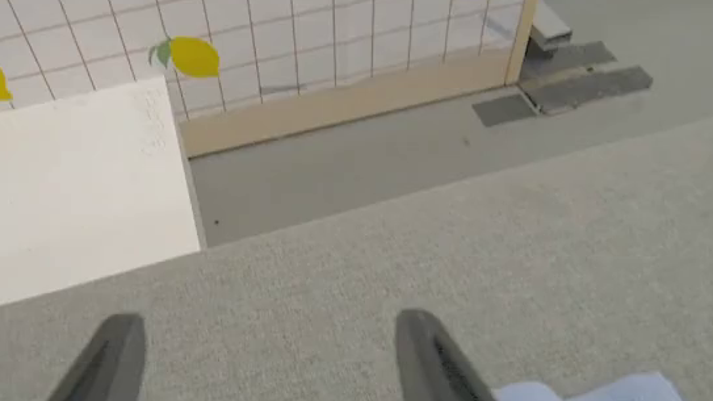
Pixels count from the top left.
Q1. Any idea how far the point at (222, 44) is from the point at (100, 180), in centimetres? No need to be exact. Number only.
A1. 22

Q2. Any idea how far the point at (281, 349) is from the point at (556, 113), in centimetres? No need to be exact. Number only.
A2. 75

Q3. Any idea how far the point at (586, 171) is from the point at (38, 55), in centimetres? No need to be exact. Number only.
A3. 59

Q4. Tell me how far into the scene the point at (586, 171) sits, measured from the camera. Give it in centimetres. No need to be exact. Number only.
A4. 38

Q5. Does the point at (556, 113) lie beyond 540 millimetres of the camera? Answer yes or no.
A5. Yes

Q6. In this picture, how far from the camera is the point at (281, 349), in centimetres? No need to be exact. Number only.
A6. 28

